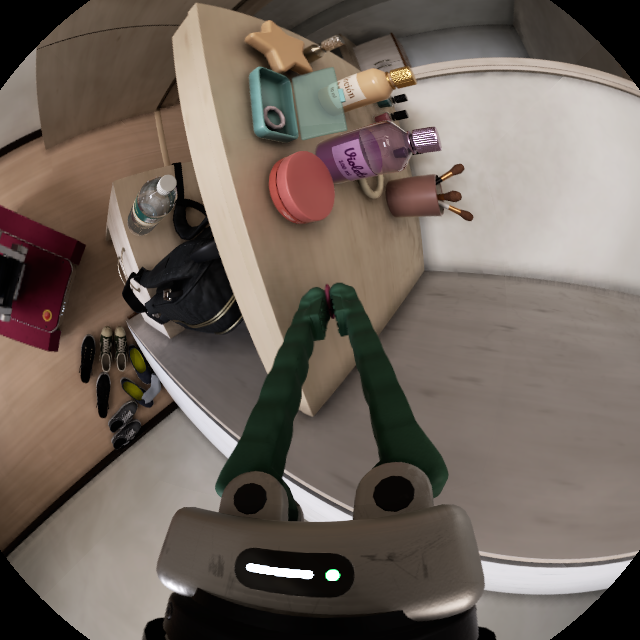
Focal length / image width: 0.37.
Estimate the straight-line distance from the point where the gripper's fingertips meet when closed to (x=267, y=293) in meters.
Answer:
0.050

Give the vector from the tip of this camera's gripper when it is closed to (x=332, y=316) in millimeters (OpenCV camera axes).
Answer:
(2, 11, -6)

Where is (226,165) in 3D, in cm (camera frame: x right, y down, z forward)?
(-6.7, -11.1, 13.7)

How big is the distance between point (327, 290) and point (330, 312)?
0.61 inches

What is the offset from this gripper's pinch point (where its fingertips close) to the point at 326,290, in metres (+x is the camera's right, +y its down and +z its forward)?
(-0.003, -0.007, -0.009)

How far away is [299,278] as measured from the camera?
0.690ft

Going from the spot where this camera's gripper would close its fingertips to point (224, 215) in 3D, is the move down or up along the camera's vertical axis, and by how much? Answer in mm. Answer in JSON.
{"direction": "up", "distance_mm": 71}

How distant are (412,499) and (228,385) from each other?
0.343m

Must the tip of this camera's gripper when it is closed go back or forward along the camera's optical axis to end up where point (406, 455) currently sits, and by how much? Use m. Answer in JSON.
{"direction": "back", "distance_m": 0.121}

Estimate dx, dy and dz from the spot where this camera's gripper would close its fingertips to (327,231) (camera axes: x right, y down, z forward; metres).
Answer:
(0.000, -0.079, 0.061)

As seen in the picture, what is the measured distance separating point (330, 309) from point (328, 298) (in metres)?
0.010

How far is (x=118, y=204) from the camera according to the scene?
1.281 ft

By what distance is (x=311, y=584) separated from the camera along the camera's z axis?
1.9 cm

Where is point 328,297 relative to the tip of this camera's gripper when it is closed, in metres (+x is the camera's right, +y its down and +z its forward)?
(-0.002, -0.002, -0.012)

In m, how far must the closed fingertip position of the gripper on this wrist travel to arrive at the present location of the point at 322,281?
0.069

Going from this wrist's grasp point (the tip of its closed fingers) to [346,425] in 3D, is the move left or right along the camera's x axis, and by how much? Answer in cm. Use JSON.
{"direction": "right", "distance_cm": 2.0}

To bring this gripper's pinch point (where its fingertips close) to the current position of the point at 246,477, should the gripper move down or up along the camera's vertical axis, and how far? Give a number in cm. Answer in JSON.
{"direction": "down", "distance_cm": 5.6}

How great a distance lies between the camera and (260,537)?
1.07 inches

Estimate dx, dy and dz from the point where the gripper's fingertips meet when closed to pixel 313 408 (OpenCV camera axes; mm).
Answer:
(-14, 110, 75)

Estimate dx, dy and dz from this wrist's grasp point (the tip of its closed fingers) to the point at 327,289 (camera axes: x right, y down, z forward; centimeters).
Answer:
(-0.2, -0.8, -0.9)
